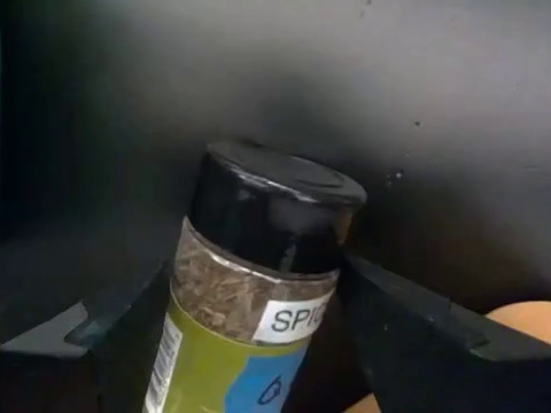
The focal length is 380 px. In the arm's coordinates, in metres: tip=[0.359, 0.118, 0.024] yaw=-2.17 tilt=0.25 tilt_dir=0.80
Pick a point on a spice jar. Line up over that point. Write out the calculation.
Spice jar: at (254, 286)
Spot straight below the gripper: (260, 270)
Gap right in the image ≈ 0.002 m
Gap up in the image ≈ 0.008 m, after correcting for the viewing angle (in raw pixels, the point is below the landing spot)
Image right, in the arm's axes = (cos(yaw), sin(yaw)) = (cos(-2.17), sin(-2.17)) = (-0.564, -0.826)
Image up, in the arm's axes = (-sin(yaw), cos(yaw)) = (0.826, -0.564)
Move = gap right × image right + gap up × image up = 0.002 × (-0.564, -0.826) + 0.008 × (0.826, -0.564) = (0.005, -0.006) m
New position = tip + move = (0.359, 0.118) + (0.005, -0.006) = (0.364, 0.112) m
Length of the move = √(0.005² + (-0.006)²) = 0.008 m
Already lined up (within 0.02 m)? 0.008 < 0.02, so yes
